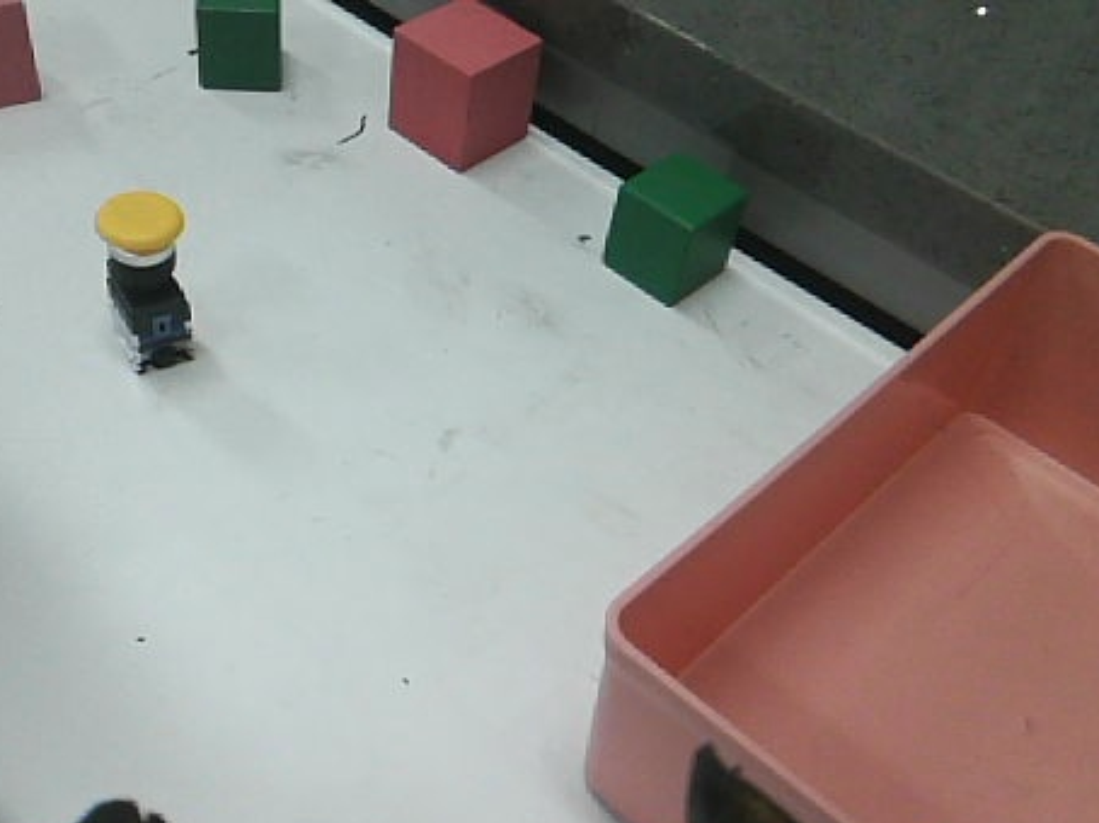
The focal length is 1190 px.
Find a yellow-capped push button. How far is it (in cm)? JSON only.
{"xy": [144, 219], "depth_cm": 52.0}
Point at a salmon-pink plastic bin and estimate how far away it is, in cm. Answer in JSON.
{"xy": [923, 630], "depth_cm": 50.2}
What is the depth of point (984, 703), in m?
0.48
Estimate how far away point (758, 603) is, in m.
0.50
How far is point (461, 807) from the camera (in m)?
0.44
